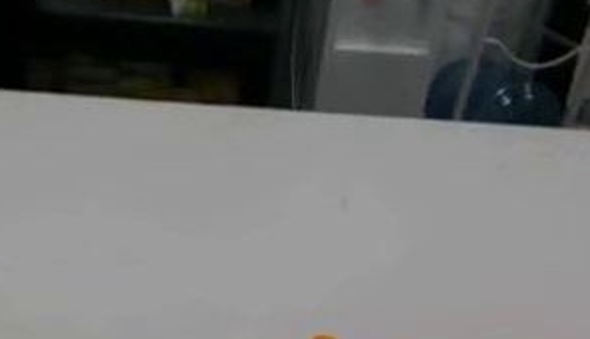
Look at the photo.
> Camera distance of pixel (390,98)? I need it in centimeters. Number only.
166.0
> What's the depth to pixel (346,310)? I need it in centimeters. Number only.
31.7
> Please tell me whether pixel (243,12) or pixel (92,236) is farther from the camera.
pixel (243,12)
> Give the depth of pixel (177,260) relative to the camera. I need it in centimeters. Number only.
33.0
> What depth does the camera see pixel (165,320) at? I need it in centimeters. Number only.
29.5
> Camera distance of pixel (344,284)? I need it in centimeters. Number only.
33.3
